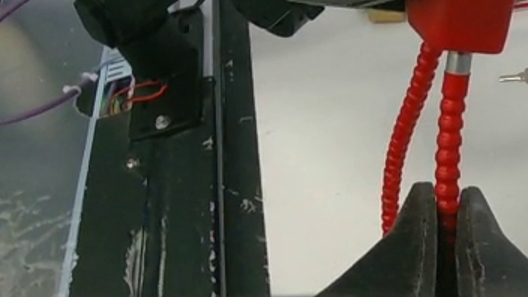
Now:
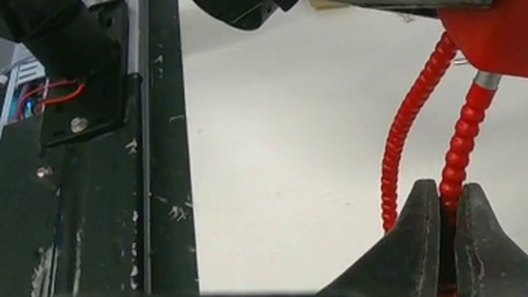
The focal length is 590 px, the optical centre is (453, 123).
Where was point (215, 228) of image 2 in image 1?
[282, 221]
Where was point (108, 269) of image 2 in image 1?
[190, 252]
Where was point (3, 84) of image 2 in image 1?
[94, 82]
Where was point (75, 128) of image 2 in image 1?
[159, 125]
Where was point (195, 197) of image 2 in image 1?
[264, 192]
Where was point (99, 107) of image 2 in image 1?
[179, 106]
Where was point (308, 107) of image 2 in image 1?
[365, 115]
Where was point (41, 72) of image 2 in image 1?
[127, 72]
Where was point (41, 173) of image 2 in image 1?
[130, 164]
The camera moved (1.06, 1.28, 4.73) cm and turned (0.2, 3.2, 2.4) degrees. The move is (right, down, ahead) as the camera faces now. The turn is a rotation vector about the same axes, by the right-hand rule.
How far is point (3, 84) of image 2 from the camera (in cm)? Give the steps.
Same point in image 1: (94, 82)
Lens distortion: too large to triangulate
Estimated depth ≈ 57.3 cm
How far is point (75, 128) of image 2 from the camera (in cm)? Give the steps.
Same point in image 1: (159, 125)
Lens distortion: too large to triangulate
Estimated depth ≈ 50.9 cm
